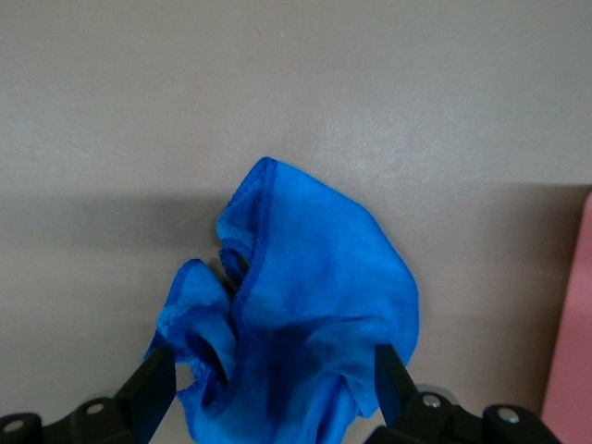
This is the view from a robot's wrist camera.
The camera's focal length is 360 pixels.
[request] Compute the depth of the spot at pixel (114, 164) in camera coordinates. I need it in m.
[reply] 0.193m
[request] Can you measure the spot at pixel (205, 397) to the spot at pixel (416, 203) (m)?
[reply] 0.144m
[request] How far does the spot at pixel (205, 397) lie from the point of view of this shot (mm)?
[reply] 164mm
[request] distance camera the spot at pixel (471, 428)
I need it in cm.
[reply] 10.0cm
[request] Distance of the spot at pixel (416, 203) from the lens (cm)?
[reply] 19.6cm
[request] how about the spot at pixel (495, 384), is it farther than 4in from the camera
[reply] yes
